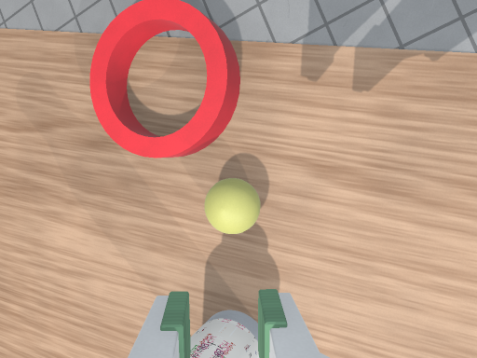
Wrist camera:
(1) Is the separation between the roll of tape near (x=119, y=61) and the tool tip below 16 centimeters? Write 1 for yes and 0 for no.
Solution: 0
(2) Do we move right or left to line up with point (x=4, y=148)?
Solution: Left.
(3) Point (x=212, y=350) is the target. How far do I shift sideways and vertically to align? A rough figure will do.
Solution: 1 centimeter left; 7 centimeters down.
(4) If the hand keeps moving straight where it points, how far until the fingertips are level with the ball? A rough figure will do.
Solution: ~12 centimeters.
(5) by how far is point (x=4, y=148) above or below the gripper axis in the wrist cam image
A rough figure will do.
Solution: 3 centimeters up.
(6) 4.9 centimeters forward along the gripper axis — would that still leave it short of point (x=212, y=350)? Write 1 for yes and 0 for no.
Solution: 1
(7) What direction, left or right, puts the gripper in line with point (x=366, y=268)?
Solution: Right.
